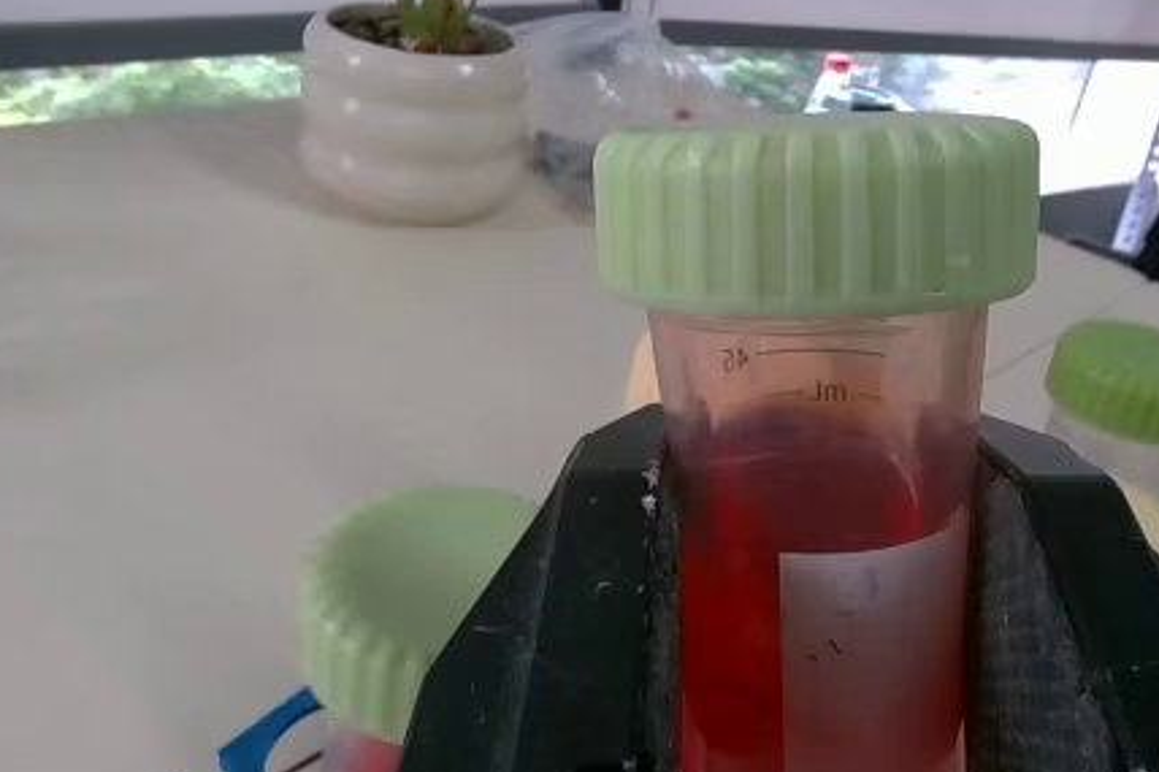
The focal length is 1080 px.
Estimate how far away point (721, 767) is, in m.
0.09
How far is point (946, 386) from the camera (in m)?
0.08
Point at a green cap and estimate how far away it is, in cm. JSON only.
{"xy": [843, 215], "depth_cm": 6.9}
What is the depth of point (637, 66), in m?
0.67
